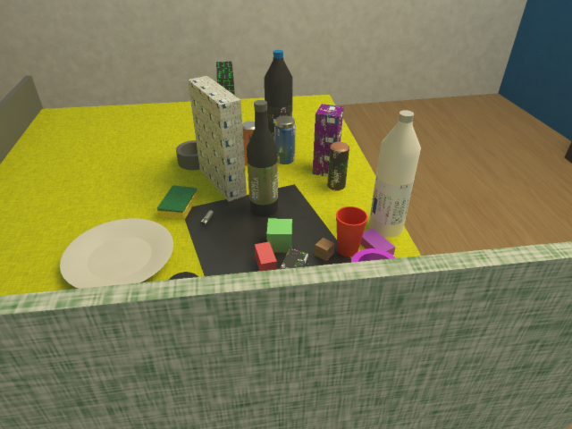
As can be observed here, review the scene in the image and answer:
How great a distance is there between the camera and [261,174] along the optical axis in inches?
41.52

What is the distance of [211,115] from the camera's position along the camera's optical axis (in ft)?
3.56

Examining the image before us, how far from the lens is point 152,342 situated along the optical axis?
1.215ft

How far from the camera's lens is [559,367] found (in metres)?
0.50

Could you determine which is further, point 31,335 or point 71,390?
point 71,390

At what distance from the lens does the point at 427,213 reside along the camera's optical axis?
8.411 ft

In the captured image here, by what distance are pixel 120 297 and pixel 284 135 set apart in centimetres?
100.1

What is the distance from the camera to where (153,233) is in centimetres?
106.4

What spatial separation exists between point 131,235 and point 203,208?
197 mm

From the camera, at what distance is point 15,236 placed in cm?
107.3

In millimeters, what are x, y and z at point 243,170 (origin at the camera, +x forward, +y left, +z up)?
(1159, 114, 119)

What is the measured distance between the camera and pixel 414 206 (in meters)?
2.61

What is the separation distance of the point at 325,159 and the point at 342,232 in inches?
14.06

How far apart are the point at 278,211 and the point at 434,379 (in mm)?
731

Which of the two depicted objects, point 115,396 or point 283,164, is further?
point 283,164

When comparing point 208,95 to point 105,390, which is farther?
point 208,95

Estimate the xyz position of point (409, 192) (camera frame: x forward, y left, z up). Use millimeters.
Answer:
(1011, -291, 51)

